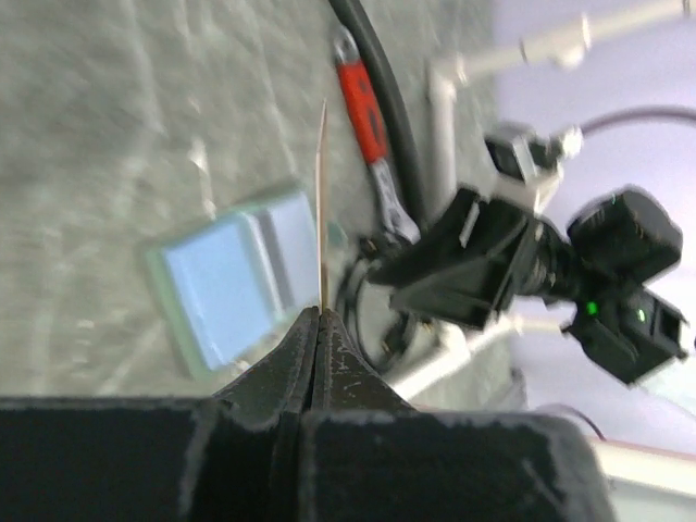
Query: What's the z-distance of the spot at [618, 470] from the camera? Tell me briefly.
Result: I'd say 34.7 centimetres.
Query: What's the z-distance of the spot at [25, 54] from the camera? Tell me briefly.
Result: I'd say 25.2 centimetres.
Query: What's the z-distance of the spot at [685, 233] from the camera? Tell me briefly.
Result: I'd say 71.2 centimetres.
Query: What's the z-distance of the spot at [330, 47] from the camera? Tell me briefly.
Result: I'd say 45.3 centimetres.
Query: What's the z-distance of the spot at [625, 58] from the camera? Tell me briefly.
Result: I'd say 71.8 centimetres.
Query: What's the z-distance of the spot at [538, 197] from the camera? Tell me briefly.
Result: I'd say 37.1 centimetres.
